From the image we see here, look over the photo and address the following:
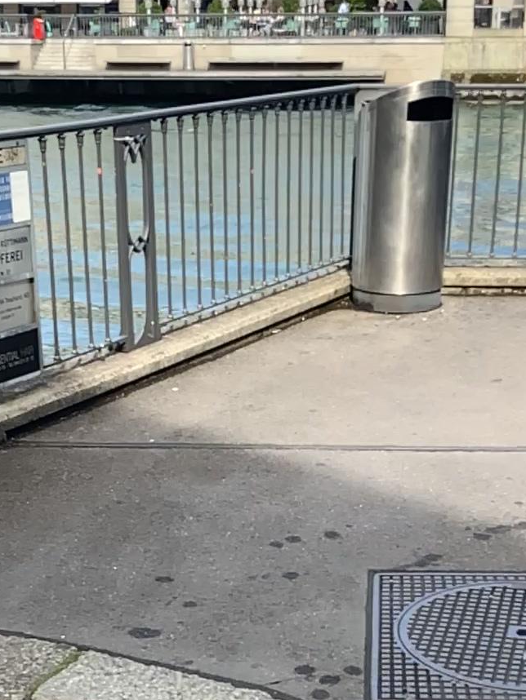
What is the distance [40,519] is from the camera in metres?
4.23

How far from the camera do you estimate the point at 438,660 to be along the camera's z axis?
328 centimetres

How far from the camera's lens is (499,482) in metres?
4.41

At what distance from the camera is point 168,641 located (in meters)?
3.42

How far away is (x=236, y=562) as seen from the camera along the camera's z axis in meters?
3.89

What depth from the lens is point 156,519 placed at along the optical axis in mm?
4211
